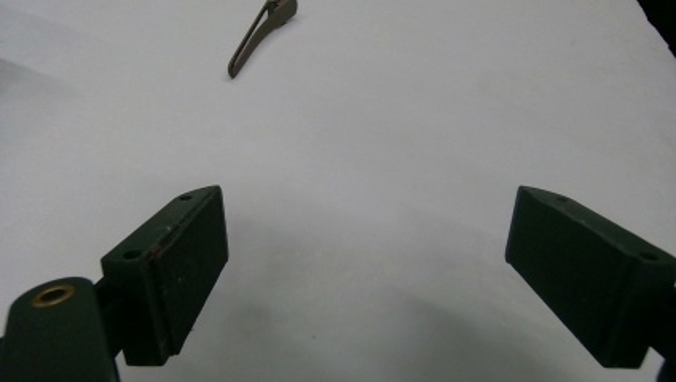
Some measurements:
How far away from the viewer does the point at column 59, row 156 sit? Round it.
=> I'd say 5 inches.
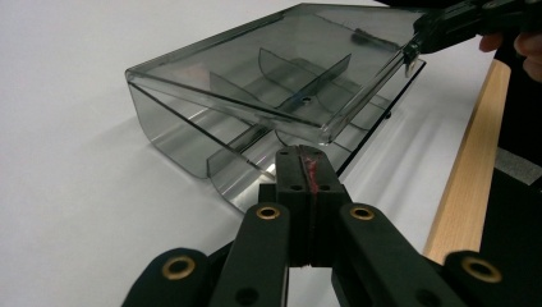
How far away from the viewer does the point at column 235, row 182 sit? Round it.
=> I'd say 6 inches.
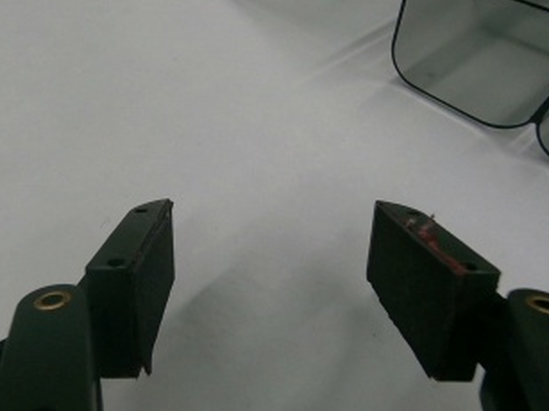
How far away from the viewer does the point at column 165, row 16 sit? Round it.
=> I'd say 8 inches.
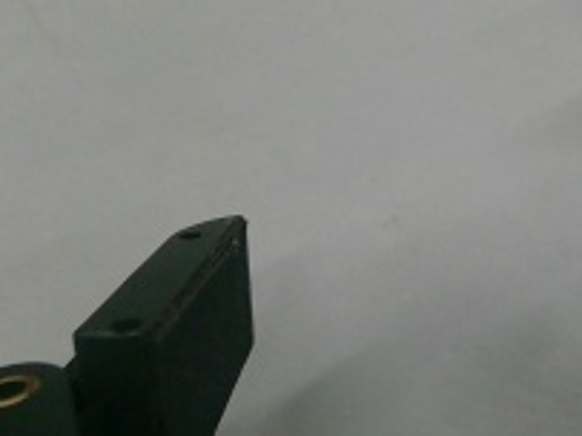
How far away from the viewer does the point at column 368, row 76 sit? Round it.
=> I'd say 7 inches.
